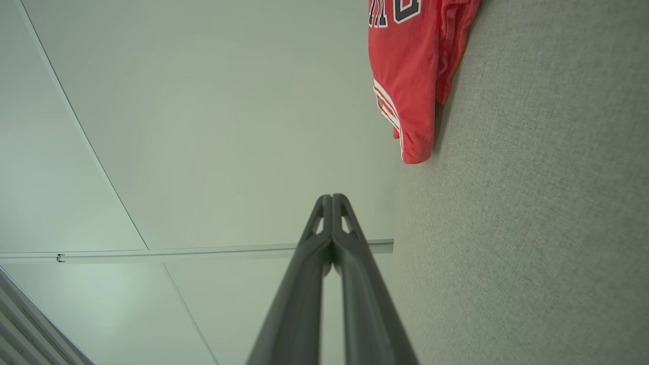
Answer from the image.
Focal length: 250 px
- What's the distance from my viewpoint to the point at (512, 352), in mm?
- 158mm.
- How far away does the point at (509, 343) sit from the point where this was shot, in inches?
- 6.3in.
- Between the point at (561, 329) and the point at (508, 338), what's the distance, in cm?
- 4.5cm.
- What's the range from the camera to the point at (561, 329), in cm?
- 12.4cm.
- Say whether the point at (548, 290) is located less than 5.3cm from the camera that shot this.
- No.
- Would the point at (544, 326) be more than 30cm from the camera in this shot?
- No.
